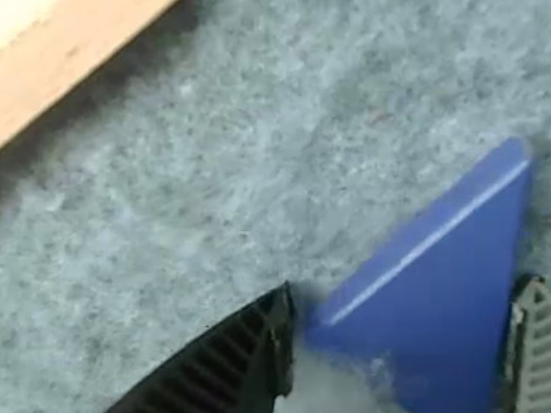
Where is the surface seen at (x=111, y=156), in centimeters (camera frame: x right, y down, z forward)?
(-2.5, -0.8, 10.7)

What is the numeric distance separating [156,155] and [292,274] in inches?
1.18

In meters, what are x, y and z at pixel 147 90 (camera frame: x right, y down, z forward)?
(-0.019, -0.017, 0.101)

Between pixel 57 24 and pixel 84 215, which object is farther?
pixel 84 215

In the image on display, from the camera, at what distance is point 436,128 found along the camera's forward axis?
100 millimetres

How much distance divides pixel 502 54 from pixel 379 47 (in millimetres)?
17

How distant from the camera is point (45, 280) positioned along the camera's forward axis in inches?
4.76

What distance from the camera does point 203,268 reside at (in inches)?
4.59

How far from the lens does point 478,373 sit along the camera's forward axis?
11.3cm

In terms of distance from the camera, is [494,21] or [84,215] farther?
[84,215]

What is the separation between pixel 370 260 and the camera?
0.112 metres

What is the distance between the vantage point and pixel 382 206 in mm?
107

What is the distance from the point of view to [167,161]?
0.352 ft

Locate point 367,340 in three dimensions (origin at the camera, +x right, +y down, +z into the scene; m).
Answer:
(0.016, 0.023, 0.114)

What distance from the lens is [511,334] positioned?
109 millimetres

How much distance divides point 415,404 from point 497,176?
46 millimetres

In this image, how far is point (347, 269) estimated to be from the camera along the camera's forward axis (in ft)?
0.373

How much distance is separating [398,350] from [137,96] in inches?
2.32

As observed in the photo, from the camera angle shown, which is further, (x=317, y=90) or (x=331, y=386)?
(x=331, y=386)

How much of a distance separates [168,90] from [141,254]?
0.030 meters
